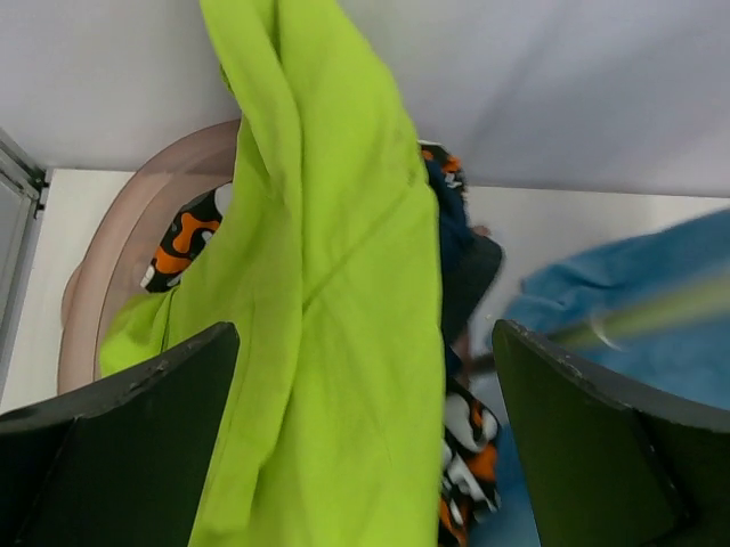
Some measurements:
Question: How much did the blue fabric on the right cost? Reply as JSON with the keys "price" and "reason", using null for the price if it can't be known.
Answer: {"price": null, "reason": "The photo doesn't show what the blue fabric cost."}

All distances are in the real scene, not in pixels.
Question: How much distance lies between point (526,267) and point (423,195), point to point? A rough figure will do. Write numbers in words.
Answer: thirty-three centimetres

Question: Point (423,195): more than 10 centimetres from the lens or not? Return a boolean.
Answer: true

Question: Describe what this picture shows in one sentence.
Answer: Two black gripper fingers are seen over a bright lime-green cloth, with patterned and blue fabrics around it on a white surface.

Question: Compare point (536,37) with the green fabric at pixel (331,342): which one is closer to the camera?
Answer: the green fabric at pixel (331,342)

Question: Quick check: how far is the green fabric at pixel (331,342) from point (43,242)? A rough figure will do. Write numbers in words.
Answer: forty centimetres

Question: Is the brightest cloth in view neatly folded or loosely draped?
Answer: Loosely draped

